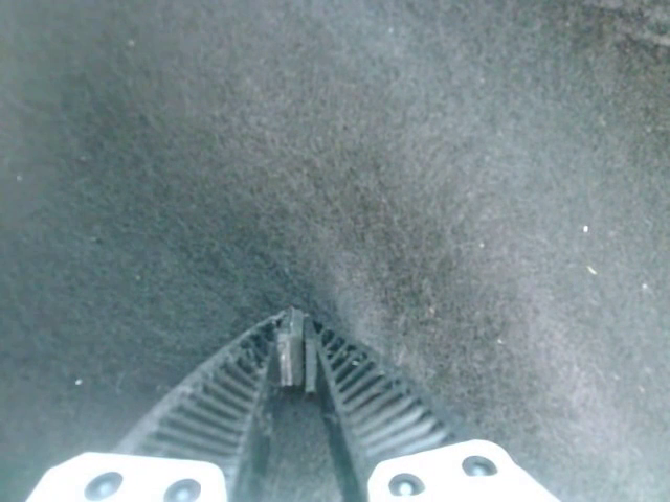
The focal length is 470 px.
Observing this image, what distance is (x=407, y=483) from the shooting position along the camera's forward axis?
0.076m

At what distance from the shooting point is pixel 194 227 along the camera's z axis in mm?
133

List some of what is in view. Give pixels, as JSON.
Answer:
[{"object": "black tablecloth", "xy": [418, 188]}]

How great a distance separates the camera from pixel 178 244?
0.436 feet

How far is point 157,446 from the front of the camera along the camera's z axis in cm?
8.4
